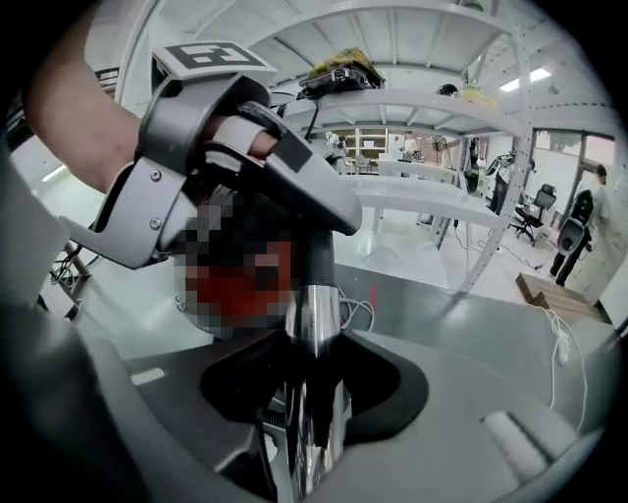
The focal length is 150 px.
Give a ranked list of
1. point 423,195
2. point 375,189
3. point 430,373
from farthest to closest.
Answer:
point 375,189
point 423,195
point 430,373

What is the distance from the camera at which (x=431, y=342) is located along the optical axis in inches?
15.56

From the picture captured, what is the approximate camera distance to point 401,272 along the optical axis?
81.0cm

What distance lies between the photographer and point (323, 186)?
8.4cm

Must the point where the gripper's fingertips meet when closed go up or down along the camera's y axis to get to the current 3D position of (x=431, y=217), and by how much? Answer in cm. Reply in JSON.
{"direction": "up", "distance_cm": 53.5}

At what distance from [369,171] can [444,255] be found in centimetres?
405.6

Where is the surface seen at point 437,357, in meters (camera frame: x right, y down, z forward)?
(0.410, 0.343, 0.349)

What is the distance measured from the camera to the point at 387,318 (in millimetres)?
504

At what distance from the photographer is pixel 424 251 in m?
0.943

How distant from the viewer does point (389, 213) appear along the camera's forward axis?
1.961m

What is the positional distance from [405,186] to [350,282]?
562 millimetres

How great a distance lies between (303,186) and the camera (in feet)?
0.256

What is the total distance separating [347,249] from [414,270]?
1.542 ft

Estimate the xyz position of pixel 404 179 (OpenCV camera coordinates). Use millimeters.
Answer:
(584, -487, 811)

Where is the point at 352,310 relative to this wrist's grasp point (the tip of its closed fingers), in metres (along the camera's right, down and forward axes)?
(0.156, 0.166, 0.439)

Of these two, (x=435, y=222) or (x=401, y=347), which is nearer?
(x=401, y=347)

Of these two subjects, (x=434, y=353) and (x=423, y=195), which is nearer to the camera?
(x=434, y=353)

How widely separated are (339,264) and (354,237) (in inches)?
19.72

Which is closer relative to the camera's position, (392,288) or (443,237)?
(392,288)

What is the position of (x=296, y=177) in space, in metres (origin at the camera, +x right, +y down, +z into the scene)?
(-0.010, -0.042, 0.075)

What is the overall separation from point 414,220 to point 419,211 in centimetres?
160.4

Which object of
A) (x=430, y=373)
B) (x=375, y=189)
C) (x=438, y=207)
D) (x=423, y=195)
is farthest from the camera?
(x=375, y=189)

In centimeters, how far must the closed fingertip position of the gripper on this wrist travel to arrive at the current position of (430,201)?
60.8

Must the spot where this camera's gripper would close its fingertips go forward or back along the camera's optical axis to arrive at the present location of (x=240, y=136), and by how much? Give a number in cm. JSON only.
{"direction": "back", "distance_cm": 4.6}

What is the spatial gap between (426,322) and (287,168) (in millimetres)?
663

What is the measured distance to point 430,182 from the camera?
0.756 metres

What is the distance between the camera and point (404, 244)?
1.046 metres
